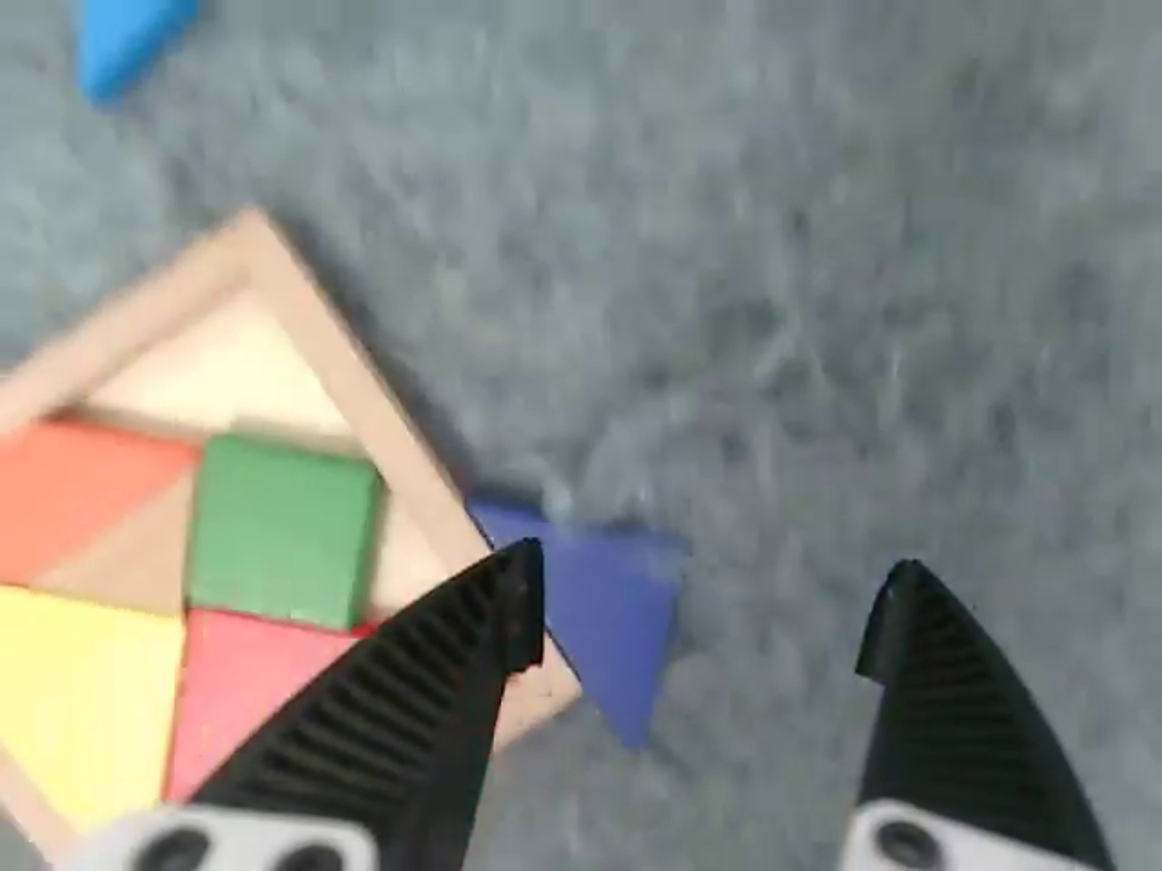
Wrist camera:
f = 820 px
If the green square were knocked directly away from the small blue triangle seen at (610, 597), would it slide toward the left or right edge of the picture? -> left
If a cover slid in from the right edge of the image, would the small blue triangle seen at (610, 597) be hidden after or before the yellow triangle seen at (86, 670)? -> before
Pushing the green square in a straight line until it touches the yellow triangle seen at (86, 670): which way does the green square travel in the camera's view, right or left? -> left
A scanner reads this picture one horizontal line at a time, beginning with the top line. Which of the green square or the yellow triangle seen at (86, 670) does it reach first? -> the green square
